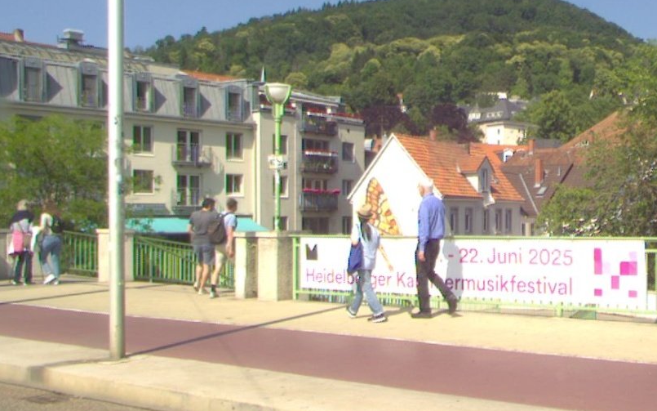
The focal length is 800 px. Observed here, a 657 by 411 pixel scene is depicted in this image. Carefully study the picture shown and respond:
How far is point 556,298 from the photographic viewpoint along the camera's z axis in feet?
33.8

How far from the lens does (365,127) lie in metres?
65.1

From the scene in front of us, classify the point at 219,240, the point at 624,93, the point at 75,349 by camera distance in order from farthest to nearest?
the point at 624,93, the point at 219,240, the point at 75,349

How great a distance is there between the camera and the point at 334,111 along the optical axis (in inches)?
2456

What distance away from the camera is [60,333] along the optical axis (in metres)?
10.6

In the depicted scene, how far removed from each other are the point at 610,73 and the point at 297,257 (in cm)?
2489

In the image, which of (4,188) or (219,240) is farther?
(4,188)

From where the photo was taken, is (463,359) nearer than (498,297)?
Yes

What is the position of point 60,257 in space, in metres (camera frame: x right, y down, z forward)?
(-5.42, 1.06, 18.24)

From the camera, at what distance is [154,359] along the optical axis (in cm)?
856

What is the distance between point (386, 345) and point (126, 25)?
4.14 m

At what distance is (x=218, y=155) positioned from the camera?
56.3 m

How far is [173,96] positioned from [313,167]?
10980mm

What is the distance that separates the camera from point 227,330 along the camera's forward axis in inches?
405

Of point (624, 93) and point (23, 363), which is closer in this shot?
point (23, 363)

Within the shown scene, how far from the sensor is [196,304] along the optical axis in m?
13.5

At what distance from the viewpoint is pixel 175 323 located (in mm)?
11120

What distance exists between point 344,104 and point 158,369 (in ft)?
192

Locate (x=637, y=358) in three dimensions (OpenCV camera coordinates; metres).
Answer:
(2.94, 1.42, 7.29)

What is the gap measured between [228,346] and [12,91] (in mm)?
43742

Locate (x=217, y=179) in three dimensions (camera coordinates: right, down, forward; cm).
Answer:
(-708, -165, 5625)

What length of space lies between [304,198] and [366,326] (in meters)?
49.4

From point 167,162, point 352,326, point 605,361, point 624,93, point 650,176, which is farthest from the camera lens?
point 167,162
